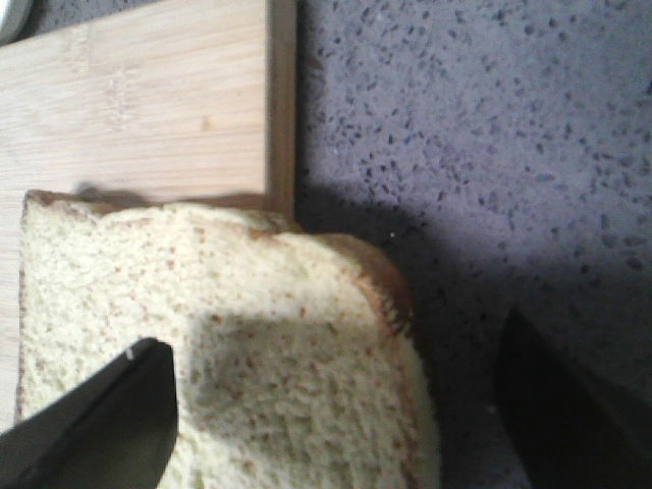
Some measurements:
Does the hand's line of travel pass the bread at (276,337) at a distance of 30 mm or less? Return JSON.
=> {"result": true}
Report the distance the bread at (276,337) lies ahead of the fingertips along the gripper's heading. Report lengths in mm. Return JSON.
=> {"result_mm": 7}
